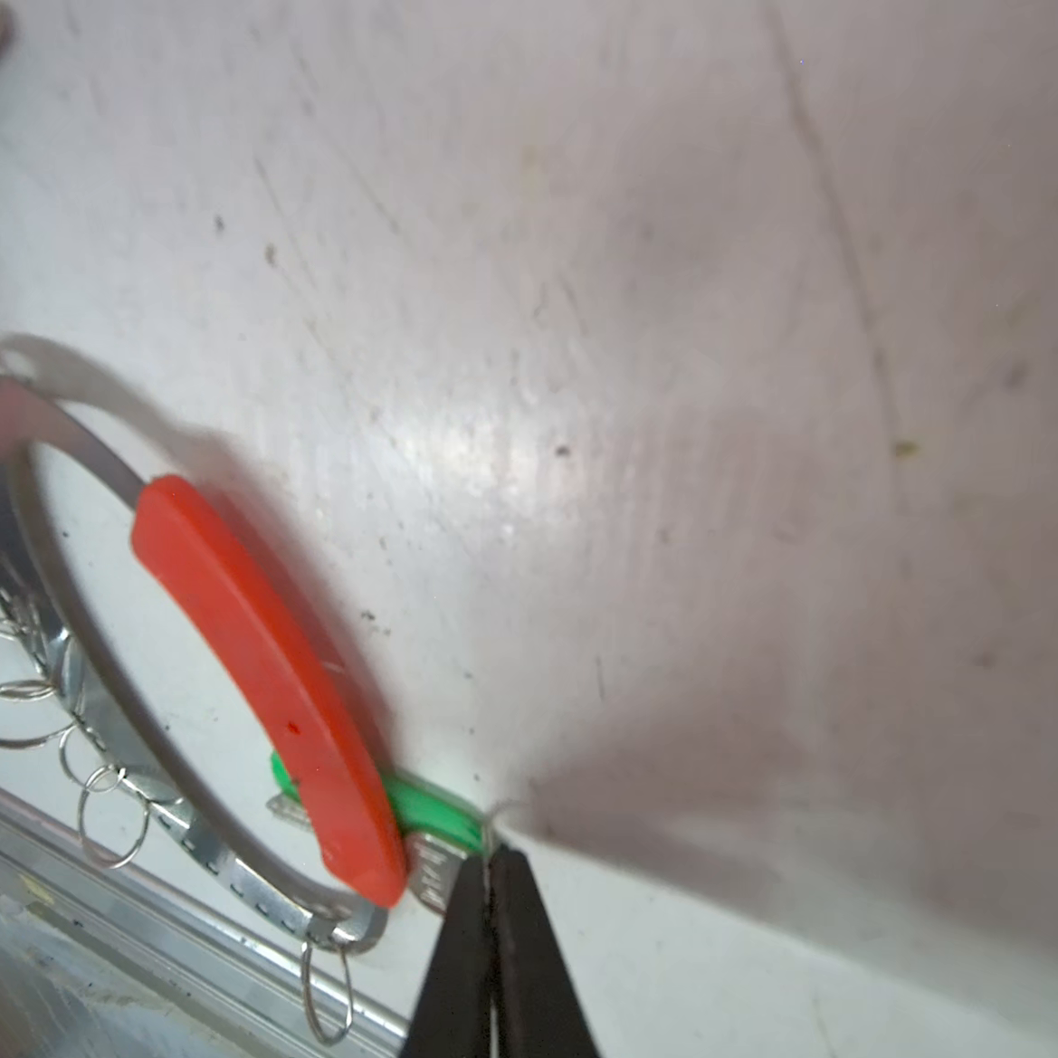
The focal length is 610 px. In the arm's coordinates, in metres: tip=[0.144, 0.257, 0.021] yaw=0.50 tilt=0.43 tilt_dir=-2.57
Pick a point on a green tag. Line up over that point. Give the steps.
Green tag: pixel (435, 807)
Going straight down, the gripper lands at: (507, 820)
Error right in the picture ≈ -0.013 m
Error up in the picture ≈ -0.002 m
Picture right, in the arm's axes = (cos(yaw), sin(yaw)) = (cos(0.50), sin(0.50)) = (0.878, 0.479)
Picture up, in the arm's axes = (-sin(yaw), cos(yaw)) = (-0.479, 0.878)
Move = error right · picture right + error up · picture up = -0.013 · (0.878, 0.479) + (-0.002) · (-0.479, 0.878) = (-0.010, -0.008) m
Target = tip + move = (0.144, 0.257) + (-0.010, -0.008) = (0.134, 0.249) m
Length of the move = √((-0.010)² + (-0.008)²) = 0.013 m
Already lined up (within 0.02 m)? 0.013 < 0.02, so yes
